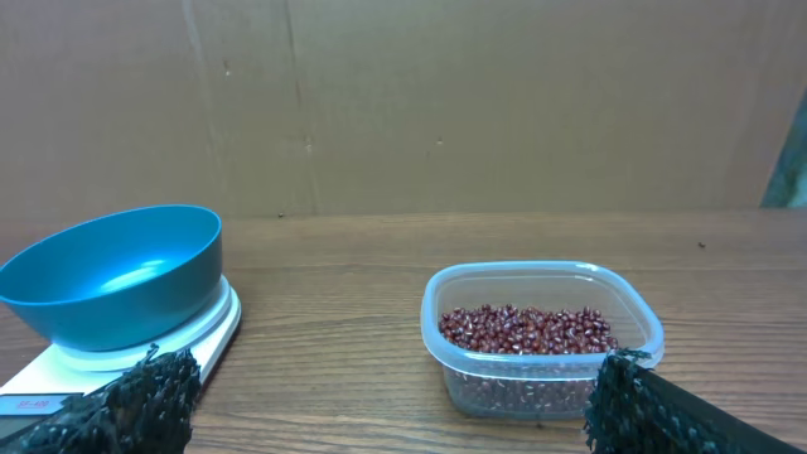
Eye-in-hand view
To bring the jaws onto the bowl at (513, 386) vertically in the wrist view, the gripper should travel 5.2 in down.
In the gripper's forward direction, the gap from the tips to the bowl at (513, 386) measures 4.9 in.
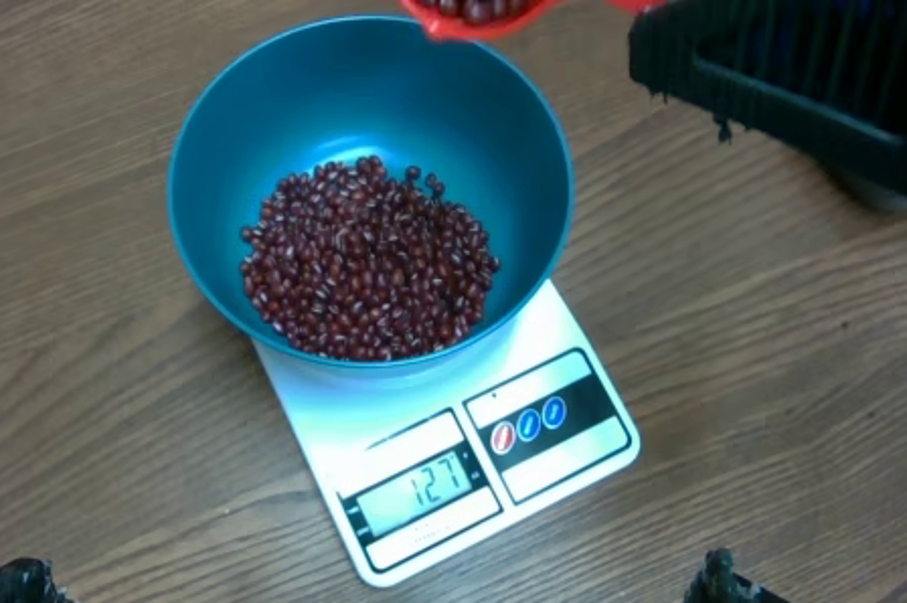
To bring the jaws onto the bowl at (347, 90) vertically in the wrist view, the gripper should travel 2.0 in up.
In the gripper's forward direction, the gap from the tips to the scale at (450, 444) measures 7.9 in.
